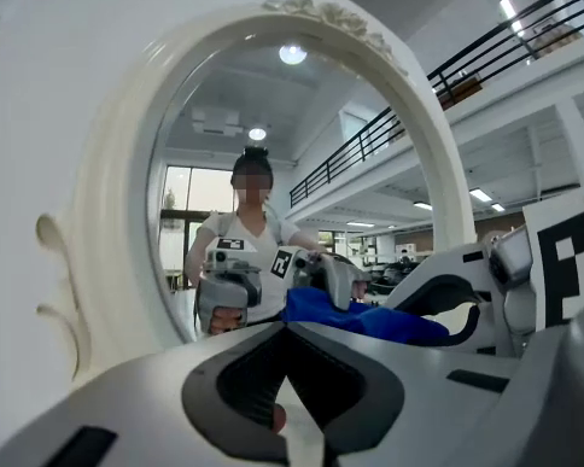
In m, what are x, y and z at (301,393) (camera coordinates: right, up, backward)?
(0.006, -0.094, -0.086)

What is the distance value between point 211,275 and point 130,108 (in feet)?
0.817

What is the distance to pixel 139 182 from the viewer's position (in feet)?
0.351

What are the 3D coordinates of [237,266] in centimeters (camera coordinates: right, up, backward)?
(-9.5, -5.7, -30.5)

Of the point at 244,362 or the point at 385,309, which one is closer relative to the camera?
the point at 244,362

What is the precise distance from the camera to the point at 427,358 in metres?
0.051

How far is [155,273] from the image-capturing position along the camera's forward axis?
114 millimetres

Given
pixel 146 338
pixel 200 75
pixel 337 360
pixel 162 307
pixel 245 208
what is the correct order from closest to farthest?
pixel 337 360
pixel 146 338
pixel 162 307
pixel 200 75
pixel 245 208

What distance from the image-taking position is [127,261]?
0.091 m

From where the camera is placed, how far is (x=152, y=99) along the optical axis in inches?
4.06

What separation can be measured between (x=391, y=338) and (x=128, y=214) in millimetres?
209

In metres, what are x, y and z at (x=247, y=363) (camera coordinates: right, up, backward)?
(-0.018, -0.055, -0.065)

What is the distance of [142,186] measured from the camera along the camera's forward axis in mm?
112

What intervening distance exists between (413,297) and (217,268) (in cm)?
27.5

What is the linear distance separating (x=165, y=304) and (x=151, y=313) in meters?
0.019

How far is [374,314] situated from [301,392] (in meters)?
0.072

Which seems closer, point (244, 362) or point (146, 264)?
point (244, 362)

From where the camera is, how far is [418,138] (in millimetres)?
307

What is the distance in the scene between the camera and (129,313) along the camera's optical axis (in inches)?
3.41

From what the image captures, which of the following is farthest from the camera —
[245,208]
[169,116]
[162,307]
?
[245,208]

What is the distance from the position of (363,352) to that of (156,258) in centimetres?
15.0

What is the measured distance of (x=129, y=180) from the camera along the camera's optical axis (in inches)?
3.79

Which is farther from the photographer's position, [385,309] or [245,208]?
[245,208]
